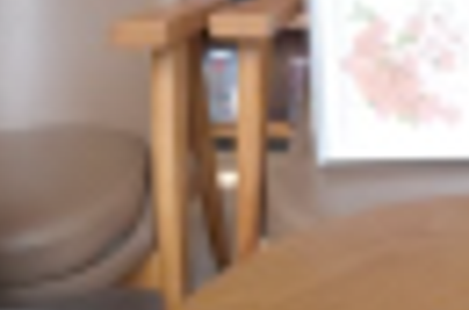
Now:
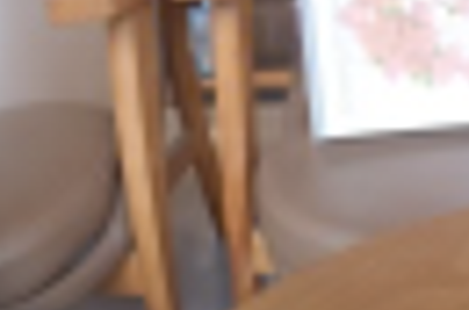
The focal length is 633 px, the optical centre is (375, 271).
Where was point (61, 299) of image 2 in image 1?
[95, 281]
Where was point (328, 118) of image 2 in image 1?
[329, 145]
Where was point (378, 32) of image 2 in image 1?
[373, 79]
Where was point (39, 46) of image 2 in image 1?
[76, 74]
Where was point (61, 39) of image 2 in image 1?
[96, 69]
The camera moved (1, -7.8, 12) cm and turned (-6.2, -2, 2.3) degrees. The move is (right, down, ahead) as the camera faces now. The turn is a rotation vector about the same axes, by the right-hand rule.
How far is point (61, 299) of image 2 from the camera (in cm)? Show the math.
Same point in image 1: (95, 281)
Lens distortion: too large to triangulate
Depth by eye ~ 57.6 cm
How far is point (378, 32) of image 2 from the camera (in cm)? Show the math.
Same point in image 1: (373, 79)
Lens distortion: too large to triangulate
Depth by eye ~ 63.2 cm
